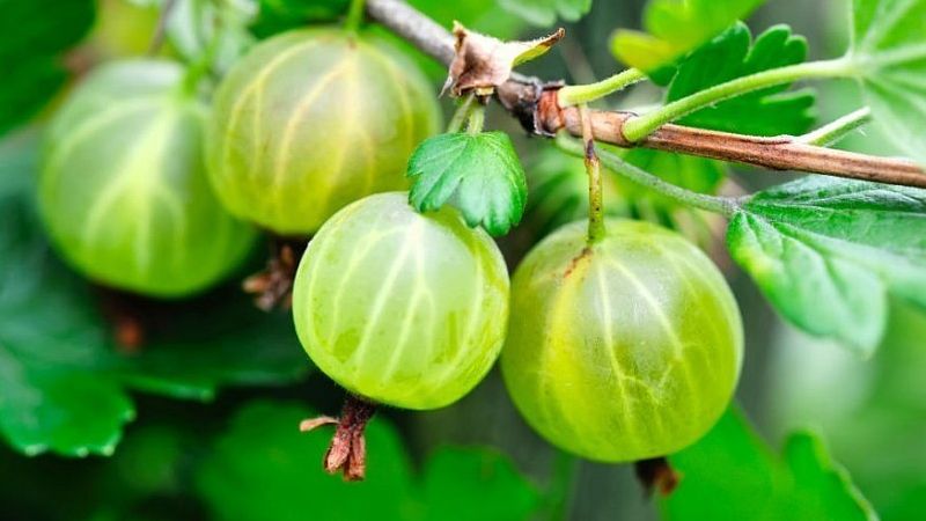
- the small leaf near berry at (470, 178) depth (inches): 4.4
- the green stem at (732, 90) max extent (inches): 0.7
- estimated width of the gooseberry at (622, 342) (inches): 0.7
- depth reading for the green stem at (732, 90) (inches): 4.4
